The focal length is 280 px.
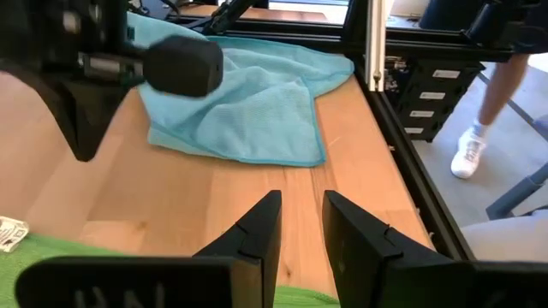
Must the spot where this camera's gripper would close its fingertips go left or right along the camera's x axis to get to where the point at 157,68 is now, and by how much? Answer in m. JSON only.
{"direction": "left", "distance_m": 0.084}

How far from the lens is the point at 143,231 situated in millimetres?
220

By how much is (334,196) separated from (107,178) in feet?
0.77

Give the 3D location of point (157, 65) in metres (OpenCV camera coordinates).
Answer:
(-0.075, -0.057, 0.172)

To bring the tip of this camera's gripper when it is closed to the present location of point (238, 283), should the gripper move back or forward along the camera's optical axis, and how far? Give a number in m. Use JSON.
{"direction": "back", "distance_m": 0.071}

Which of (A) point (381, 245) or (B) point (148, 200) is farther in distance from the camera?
(B) point (148, 200)

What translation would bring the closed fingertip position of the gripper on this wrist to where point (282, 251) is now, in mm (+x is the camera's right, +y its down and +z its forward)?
(-6, 55, 108)

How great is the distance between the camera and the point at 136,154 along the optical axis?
276mm

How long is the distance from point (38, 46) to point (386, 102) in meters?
0.35

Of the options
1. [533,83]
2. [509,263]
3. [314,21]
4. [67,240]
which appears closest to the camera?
[509,263]

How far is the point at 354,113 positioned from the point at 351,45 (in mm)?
147

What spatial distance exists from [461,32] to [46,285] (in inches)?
24.32

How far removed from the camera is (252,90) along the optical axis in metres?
0.34

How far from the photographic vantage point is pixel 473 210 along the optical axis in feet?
4.01

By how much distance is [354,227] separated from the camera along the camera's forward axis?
0.237 feet

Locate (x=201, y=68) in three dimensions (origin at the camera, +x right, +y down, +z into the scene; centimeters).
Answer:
(-4.7, -5.5, 17.4)

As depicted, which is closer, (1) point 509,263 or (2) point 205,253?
(1) point 509,263

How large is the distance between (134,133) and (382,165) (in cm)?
26.6

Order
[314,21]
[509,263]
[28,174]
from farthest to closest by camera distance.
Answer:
[314,21] > [28,174] > [509,263]

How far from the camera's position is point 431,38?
476 millimetres

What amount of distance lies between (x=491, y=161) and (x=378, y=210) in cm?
159.4

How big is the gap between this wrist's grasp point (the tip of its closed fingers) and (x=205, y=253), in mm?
54

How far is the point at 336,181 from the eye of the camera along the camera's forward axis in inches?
10.71

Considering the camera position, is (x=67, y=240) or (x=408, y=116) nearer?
(x=67, y=240)

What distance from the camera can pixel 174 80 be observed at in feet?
0.57

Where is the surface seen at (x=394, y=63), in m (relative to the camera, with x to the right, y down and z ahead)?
(0.199, -0.158, 0.467)

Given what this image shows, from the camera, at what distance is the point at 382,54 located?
1.243 ft
